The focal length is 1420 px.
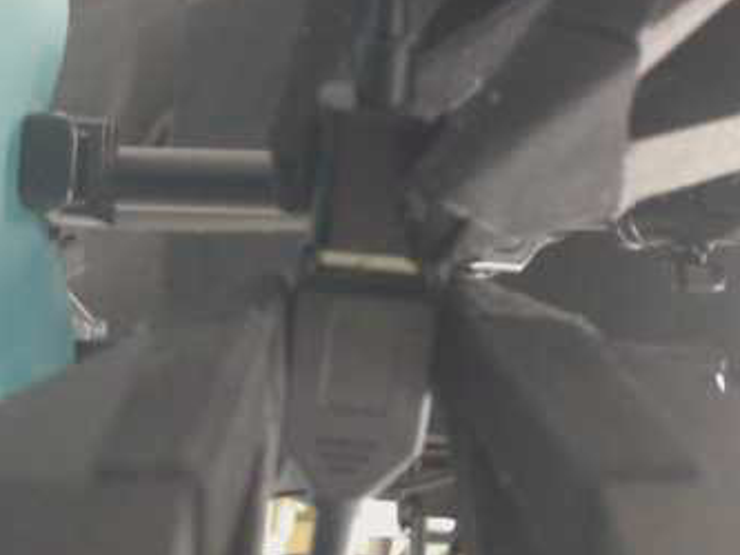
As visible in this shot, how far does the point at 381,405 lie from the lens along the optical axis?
0.524 feet

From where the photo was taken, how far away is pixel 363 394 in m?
0.159

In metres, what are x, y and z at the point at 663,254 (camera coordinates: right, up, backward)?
(0.115, 0.009, -0.562)

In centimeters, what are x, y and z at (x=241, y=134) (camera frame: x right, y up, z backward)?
(-8.1, 9.0, -88.6)

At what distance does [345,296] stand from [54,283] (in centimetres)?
43.7

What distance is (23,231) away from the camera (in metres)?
0.547

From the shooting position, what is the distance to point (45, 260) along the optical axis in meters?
0.569

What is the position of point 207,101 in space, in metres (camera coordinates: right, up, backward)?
(-0.105, 0.115, -0.912)

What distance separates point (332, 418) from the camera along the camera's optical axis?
0.160 metres

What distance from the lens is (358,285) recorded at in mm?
156

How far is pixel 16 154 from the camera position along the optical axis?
0.533m

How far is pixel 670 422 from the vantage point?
0.313ft

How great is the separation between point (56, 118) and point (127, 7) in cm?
49.5

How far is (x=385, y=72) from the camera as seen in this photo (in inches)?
5.28
